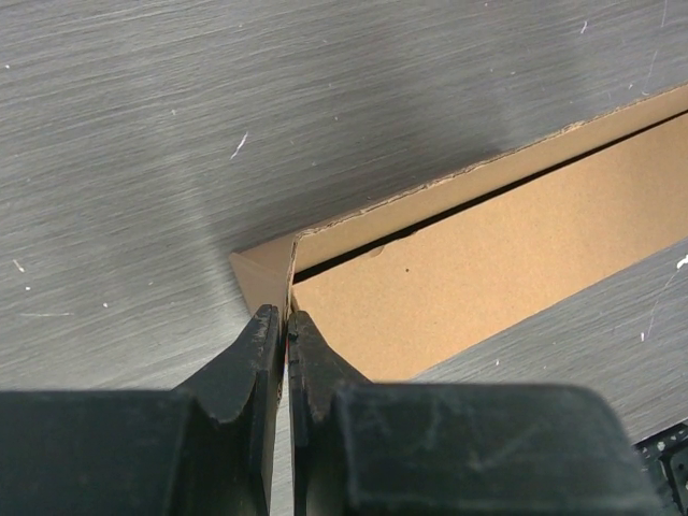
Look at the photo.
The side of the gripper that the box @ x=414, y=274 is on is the right.
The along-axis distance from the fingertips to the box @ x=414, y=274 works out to 3.7 cm.
